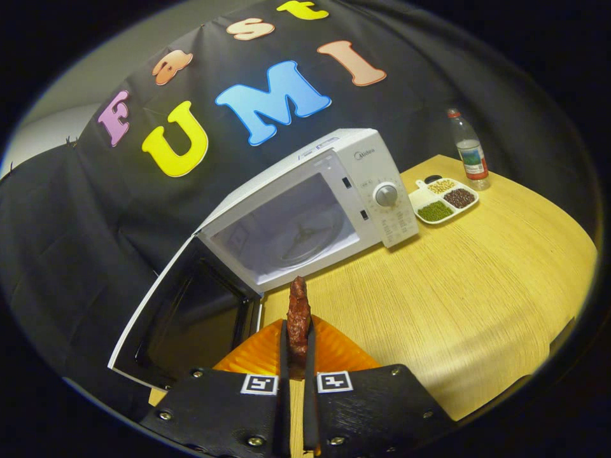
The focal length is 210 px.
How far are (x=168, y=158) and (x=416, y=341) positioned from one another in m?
0.984

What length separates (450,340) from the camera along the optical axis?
17.8 centimetres

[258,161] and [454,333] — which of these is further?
[258,161]

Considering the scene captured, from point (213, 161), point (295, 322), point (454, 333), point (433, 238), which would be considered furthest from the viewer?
point (213, 161)

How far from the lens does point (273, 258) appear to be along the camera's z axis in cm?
50.9

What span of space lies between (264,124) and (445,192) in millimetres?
623

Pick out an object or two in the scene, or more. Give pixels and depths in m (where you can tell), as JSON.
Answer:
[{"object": "clear plastic bottle", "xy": [469, 149]}, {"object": "glass turntable", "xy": [307, 238]}, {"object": "white divided tray", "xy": [423, 198], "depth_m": 0.431}, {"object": "orange ribbed plate", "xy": [265, 356], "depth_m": 0.083}, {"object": "white microwave", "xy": [329, 197]}, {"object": "wooden table", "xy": [456, 299], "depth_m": 0.220}]

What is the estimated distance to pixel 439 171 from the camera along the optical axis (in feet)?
1.656

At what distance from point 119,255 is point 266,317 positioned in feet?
2.782

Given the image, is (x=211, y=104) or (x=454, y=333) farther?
(x=211, y=104)

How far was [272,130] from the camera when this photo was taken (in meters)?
0.660

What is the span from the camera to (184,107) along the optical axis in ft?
1.893

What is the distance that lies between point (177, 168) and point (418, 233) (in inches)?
33.85

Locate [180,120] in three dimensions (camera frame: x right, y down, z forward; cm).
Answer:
(-48.2, -50.0, 60.3)

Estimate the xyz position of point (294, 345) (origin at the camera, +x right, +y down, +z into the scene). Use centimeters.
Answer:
(-0.5, 7.4, 10.0)

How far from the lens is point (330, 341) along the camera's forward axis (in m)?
0.098

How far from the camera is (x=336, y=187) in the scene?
32.6cm

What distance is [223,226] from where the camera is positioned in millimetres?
361
